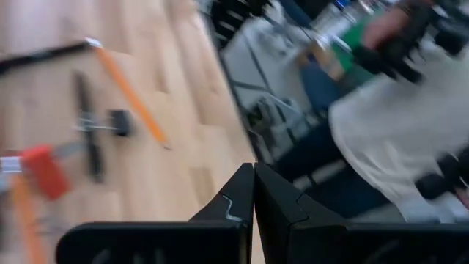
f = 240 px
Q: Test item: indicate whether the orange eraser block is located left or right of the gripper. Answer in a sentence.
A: In the photo, the orange eraser block is found to the left of the gripper.
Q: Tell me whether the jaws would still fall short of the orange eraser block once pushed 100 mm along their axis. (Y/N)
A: N
